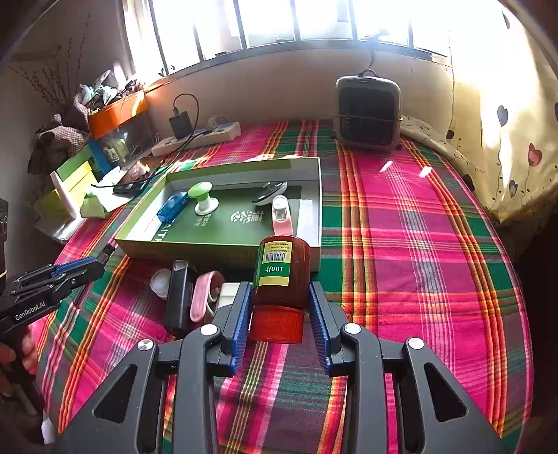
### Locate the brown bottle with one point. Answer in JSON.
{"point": [281, 276]}

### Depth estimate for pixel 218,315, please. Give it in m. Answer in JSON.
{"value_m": 0.090}

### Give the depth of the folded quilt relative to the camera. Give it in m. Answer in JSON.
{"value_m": null}

